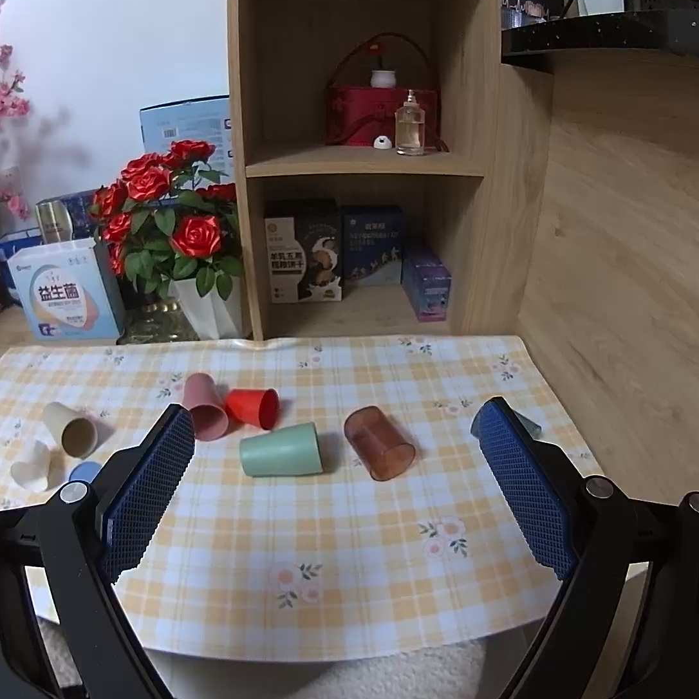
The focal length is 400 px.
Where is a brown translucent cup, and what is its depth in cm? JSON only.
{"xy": [387, 454], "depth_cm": 47.8}
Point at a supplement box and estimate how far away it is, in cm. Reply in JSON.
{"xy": [372, 230], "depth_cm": 96.8}
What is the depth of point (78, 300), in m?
0.789
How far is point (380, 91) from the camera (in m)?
0.727
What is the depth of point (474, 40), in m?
0.570
